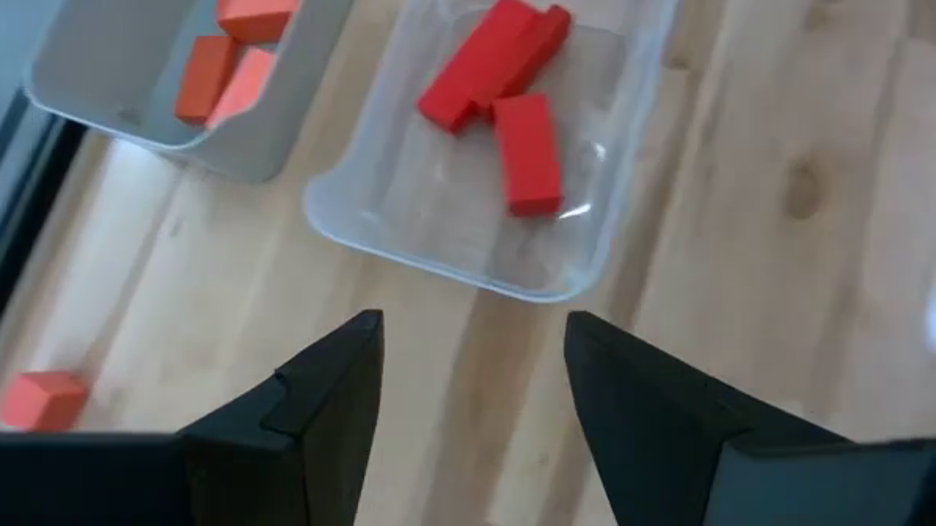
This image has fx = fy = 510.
<question>If fog creeps into the image from the bottom edge, which of the orange cube located at (47,394) or the red block located at (525,132) is swallowed first?
[A] the red block
[B] the orange cube</question>
<answer>B</answer>
<question>Trimming the picture strip by strip from its bottom, does the red block located at (525,132) survive longer than the orange cube located at (47,394)?
[A] yes
[B] no</question>
<answer>A</answer>
<question>Moving from the orange cube located at (47,394) to the red block located at (525,132), does the horizontal pixel coordinate increase?
[A] yes
[B] no</question>
<answer>A</answer>
<question>If you number the objects in this photo along a horizontal line so that the red block located at (525,132) gets a larger number than the orange cube located at (47,394), do you start counting from the left or right?
[A] right
[B] left</question>
<answer>B</answer>
